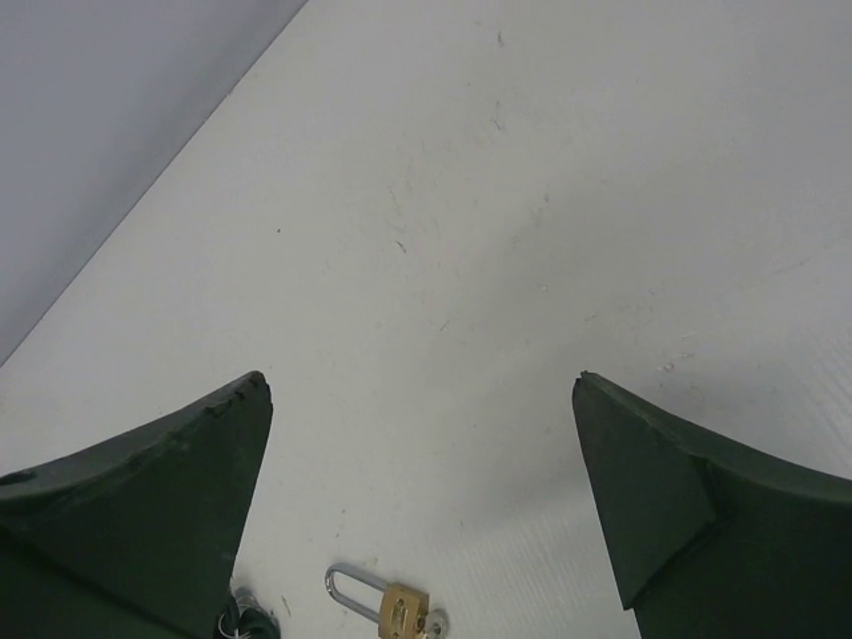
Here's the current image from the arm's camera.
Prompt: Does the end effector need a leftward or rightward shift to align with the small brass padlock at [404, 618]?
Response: left

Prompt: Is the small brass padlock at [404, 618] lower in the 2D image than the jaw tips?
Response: yes

